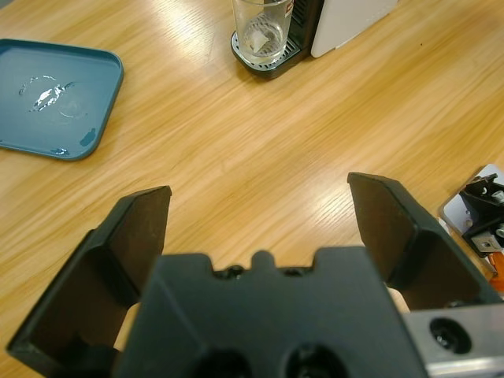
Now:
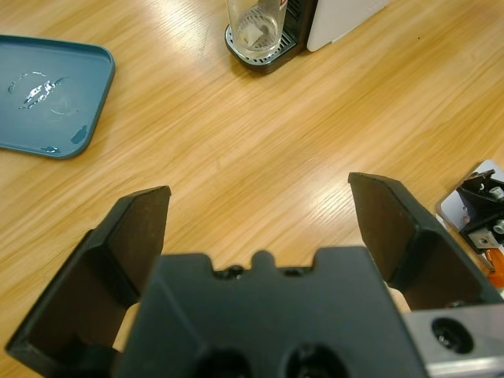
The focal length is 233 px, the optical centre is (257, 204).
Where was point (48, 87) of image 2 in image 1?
[58, 91]
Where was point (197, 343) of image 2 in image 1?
on the gripper
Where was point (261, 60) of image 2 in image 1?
[266, 65]
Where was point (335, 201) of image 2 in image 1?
[338, 204]
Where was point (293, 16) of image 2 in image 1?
[298, 23]
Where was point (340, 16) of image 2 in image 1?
[344, 23]
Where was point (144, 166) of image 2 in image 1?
[151, 168]
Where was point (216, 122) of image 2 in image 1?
[221, 126]
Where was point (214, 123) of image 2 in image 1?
[220, 126]
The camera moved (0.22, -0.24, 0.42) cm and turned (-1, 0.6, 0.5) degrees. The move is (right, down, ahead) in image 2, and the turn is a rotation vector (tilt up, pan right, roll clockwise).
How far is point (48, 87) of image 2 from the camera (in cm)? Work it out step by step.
Match in image 1: (58, 91)
Lens distortion: small
With the camera's turn undone = (58, 91) rotated by (1, -0.6, -0.5) degrees = (51, 87)
Parallax in x = 51 - 48 = 3 px, too small to triangulate
Depth: about 31.8 cm
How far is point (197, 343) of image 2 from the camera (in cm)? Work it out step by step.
Match in image 1: it moves with the camera, so can't triangulate
Depth: about 4.1 cm
